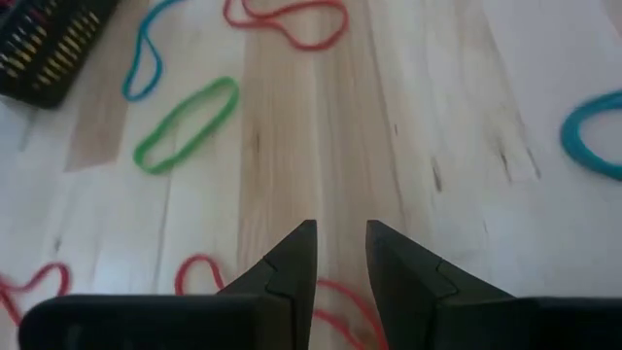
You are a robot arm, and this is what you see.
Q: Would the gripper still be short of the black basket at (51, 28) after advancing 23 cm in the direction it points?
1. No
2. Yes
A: 1
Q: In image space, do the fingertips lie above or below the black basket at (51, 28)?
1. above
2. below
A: 2
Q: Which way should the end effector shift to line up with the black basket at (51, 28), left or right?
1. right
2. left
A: 2
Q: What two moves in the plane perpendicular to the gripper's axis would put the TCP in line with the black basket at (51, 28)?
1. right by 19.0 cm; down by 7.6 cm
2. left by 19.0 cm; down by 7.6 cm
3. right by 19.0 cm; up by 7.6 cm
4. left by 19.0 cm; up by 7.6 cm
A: 4
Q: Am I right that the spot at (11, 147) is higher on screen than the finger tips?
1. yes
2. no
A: 1
